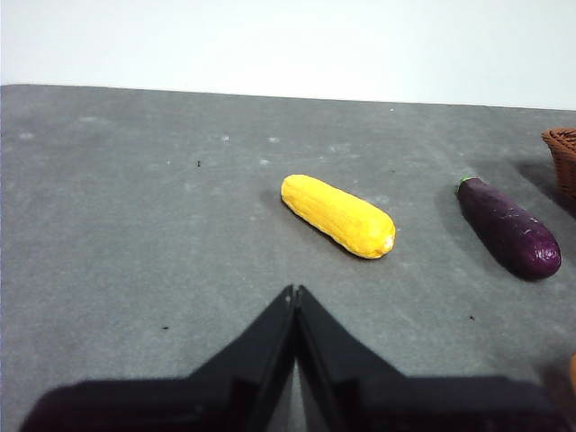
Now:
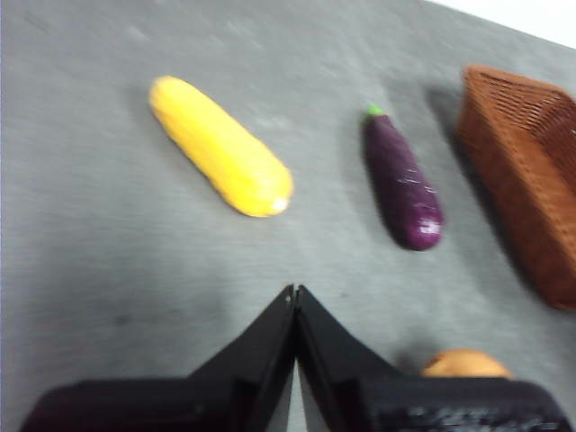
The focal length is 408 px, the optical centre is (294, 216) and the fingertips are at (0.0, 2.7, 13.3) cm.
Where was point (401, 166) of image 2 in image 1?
[501, 207]
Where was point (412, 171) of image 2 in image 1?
[513, 209]
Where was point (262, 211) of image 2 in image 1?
[376, 248]
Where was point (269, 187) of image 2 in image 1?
[377, 225]
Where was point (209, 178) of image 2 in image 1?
[330, 235]
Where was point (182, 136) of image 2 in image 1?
[305, 209]
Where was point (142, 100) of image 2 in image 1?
[273, 197]
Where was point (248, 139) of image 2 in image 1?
[357, 199]
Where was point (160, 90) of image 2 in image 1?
[287, 182]
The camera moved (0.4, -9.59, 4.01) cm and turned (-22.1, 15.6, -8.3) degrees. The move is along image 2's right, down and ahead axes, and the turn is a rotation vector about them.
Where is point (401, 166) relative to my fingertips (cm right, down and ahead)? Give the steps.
Same point in image 1: (501, 207)
Lens distortion: small
Without the rotation = (501, 207) rotated by (22.1, -15.6, 8.3) degrees = (395, 71)
Disparity in y = 71 - 166 = -95 px
Pixels from centre = 71 - 216 = -145 px
Depth = (focal length * move down - pixels from centre * move ahead) / disparity = (408 * (-9.59) - (-145) * 4.01) / (-95) = (-3912.72 - (-581.45)) / (-95) = -3331.27 / (-95) = 35.1 cm
Right of the camera = (x - centre x) * depth / focal length = (401 - 294) * 35.1 / 408 = 9.2 cm
Down from the camera = (y - centre y) * depth / focal length = (166 - 216) * 35.1 / 408 = -4.3 cm
From the fingertips = (right, down, depth) - fingertips = (9.2, -4.3, 35.1) - (0.0, 2.7, 13.3) = (9.2, -7.0, 21.8) cm
If I closed now, would that point be between the fingertips? no
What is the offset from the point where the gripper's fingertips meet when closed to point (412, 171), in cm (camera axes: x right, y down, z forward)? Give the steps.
Same point in image 1: (513, 209)
Lens distortion: small
Without the rotation = (513, 209) rotated by (22.1, -15.6, 8.3) degrees = (404, 75)
Disparity in y = 75 - 171 = -96 px
Pixels from centre = 75 - 216 = -141 px
Depth = (focal length * move down - pixels from centre * move ahead) / disparity = (408 * (-9.59) - (-141) * 4.01) / (-96) = (-3912.72 - (-565.41)) / (-96) = -3347.31 / (-96) = 34.9 cm
Right of the camera = (x - centre x) * depth / focal length = (412 - 294) * 34.9 / 408 = 10.1 cm
Down from the camera = (y - centre y) * depth / focal length = (171 - 216) * 34.9 / 408 = -3.8 cm
From the fingertips = (right, down, depth) - fingertips = (10.1, -3.8, 34.9) - (0.0, 2.7, 13.3) = (10.1, -6.5, 21.6) cm
If I closed now, would that point be between the fingertips? no
